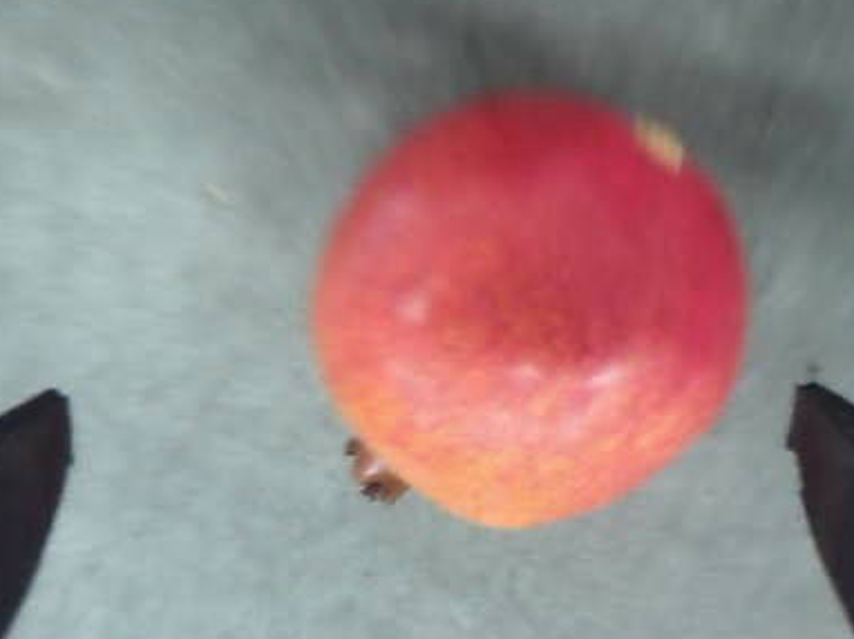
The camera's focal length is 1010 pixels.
Question: Could you tell me whether the pomegranate would fit into a gap 3 cm wide?
A. Yes B. No
Answer: B

Question: I'd like the distance from the camera to the pomegranate.
A. 15.8 cm B. 28.2 cm
Answer: A

